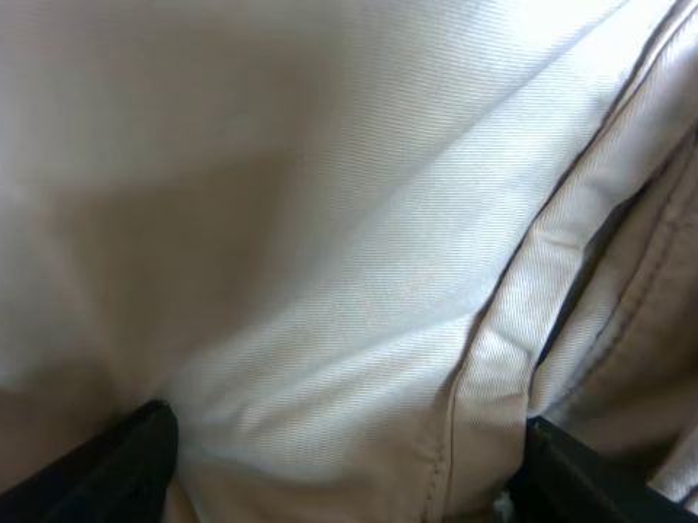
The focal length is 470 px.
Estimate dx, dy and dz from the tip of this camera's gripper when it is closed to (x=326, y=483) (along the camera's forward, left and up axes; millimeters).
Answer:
(2, 3, -12)

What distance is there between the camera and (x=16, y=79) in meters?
0.074

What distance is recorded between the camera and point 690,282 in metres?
0.095

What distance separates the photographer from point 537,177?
93 millimetres

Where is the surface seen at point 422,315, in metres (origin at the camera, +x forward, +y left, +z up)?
(0.093, -0.014, -0.011)

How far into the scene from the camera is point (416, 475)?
95 mm

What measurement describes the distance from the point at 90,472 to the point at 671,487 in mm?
95

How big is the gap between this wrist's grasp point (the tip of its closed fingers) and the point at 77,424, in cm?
5.5

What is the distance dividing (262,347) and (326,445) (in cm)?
2.4

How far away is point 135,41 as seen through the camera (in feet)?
0.245

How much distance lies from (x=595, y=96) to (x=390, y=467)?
0.084 m

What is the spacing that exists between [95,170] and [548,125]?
84 millimetres

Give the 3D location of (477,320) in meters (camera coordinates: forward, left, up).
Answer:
(0.097, -0.026, -0.012)

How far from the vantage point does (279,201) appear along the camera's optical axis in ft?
0.281

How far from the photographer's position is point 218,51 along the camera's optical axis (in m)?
0.077

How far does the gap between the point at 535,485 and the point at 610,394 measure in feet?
0.094

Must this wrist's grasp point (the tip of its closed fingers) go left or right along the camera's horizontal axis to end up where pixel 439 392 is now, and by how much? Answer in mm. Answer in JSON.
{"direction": "right", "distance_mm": 20}

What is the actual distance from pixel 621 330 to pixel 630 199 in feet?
0.090

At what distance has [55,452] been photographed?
0.318ft

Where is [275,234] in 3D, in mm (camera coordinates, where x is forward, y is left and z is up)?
(87, 14, 5)

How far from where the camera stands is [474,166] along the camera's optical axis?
8.8 cm
